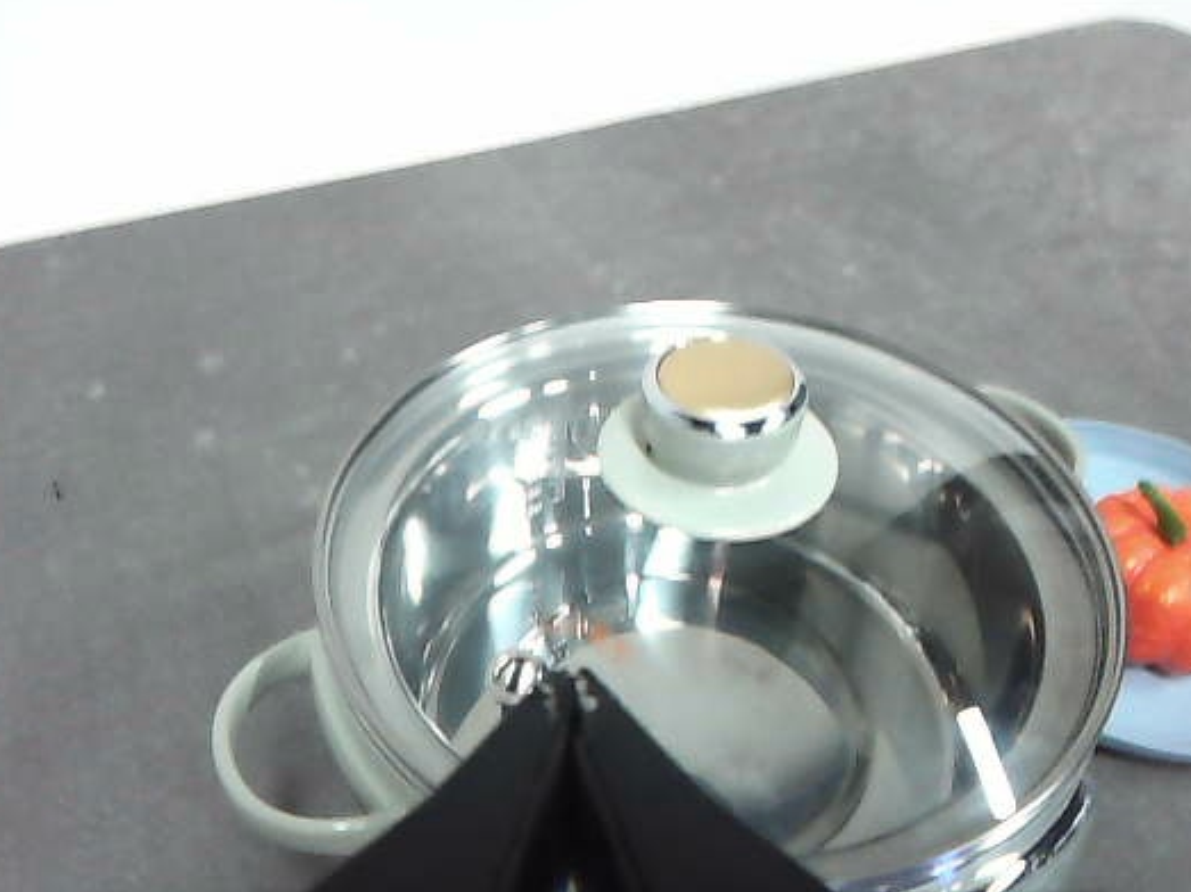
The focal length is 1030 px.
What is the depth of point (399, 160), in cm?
81.6
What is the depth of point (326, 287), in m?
0.681
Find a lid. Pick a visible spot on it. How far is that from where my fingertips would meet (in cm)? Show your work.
Where the fingertips would meet: pixel (567, 704), depth: about 13.3 cm
Lid: pixel (861, 715), depth: about 38.9 cm
Ahead = object depth - fingertip depth = 38.9 - 13.3 = 25.6 cm
Right of the fingertips: about 11.0 cm
Down from the fingertips: about 5.6 cm
Distance = sqrt(ahead^2 + right^2 + down^2) = sqrt(25.6^2 + 11.0^2 + 5.6^2) = 28.4 cm
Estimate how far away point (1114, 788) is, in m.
0.410
